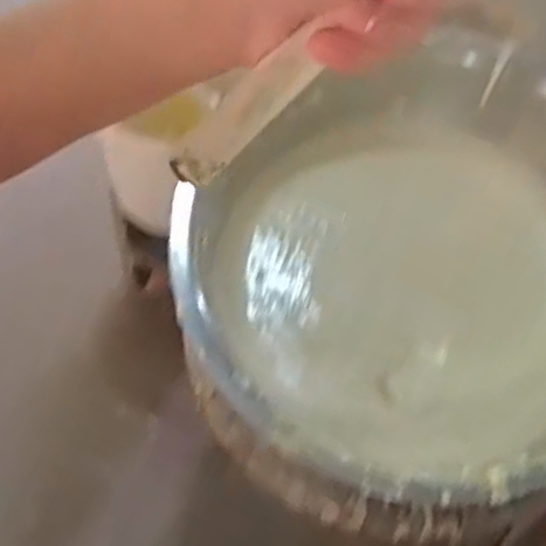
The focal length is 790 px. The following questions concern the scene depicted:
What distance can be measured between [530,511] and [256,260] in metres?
0.528

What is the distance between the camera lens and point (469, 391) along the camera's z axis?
1.020 metres

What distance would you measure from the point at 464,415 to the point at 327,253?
0.262 metres

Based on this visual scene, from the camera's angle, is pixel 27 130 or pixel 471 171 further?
pixel 471 171

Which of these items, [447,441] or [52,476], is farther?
[52,476]

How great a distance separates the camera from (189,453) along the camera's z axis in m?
1.504

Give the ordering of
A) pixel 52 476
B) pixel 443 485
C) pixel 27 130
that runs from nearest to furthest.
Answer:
pixel 27 130 → pixel 443 485 → pixel 52 476

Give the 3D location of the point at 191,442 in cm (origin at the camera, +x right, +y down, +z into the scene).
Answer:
(-15.8, 32.2, 150.9)

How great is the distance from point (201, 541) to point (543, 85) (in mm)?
964

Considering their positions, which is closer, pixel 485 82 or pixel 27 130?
pixel 27 130

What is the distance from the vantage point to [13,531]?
4.915 ft

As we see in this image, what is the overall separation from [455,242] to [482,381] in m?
0.178

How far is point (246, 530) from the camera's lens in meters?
1.437

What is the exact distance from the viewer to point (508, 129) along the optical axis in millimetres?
1018

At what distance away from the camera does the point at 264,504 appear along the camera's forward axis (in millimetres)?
1443

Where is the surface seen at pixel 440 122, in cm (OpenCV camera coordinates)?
(21.2, -19.5, 103.0)

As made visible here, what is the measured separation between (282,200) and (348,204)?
3.47 inches

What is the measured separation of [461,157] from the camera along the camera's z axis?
1035 mm

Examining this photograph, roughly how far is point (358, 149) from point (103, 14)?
0.752 meters

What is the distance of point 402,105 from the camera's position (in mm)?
1028

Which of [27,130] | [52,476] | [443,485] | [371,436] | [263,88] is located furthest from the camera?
[52,476]

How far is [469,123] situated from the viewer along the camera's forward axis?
1026 mm

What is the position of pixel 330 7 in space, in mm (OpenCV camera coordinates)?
(21, -100, 296)
